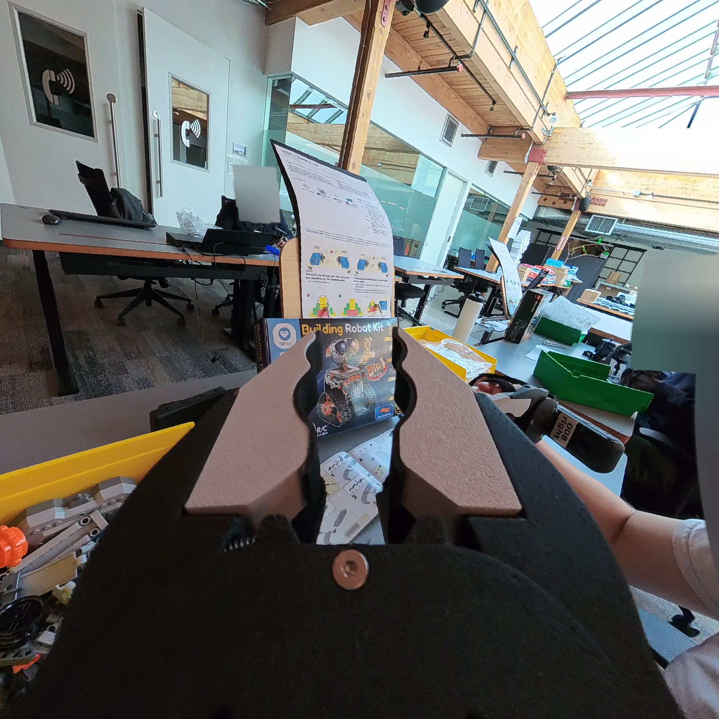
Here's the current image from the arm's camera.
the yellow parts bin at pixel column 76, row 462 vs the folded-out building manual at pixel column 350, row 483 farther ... folded-out building manual
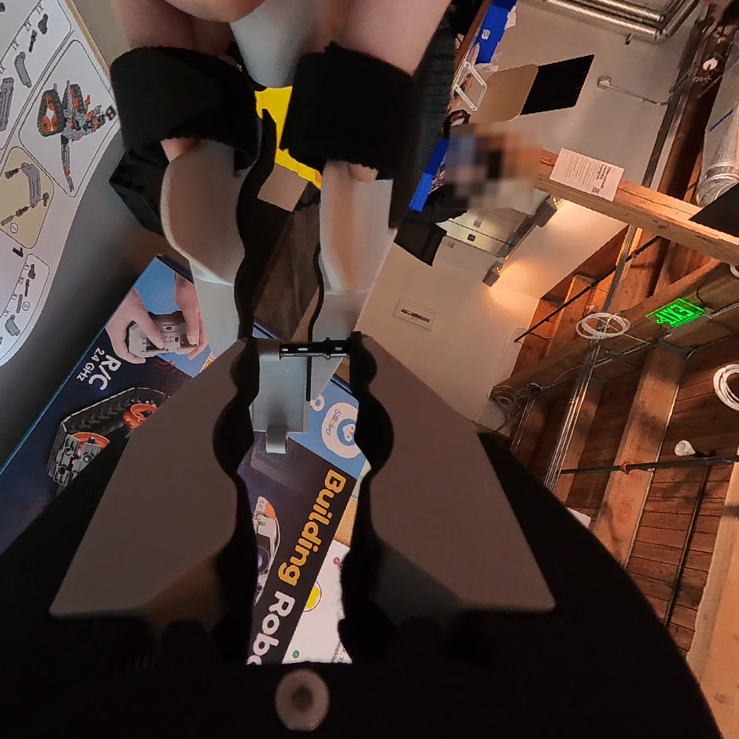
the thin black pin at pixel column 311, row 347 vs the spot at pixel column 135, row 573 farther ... thin black pin at pixel column 311, row 347
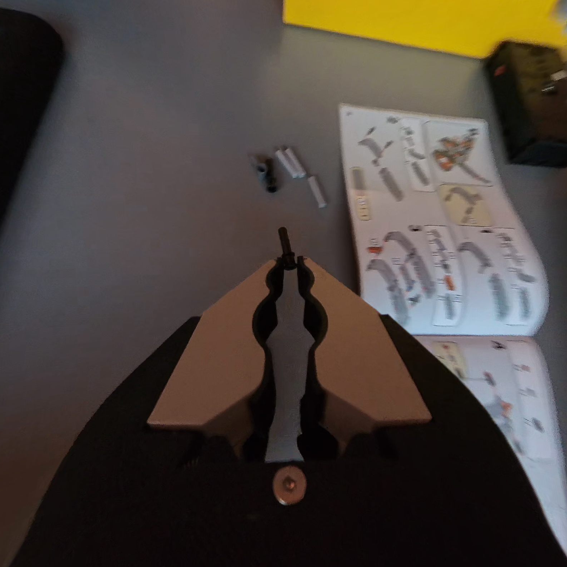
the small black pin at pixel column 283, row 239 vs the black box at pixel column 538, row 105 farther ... black box
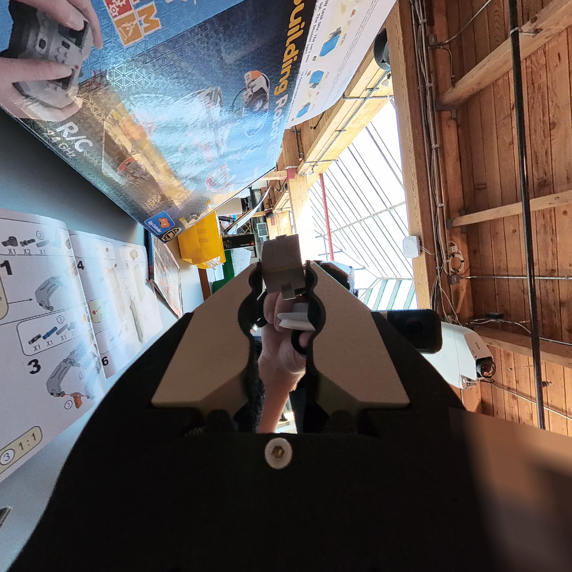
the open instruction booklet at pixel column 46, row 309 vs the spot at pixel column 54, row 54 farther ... open instruction booklet at pixel column 46, row 309
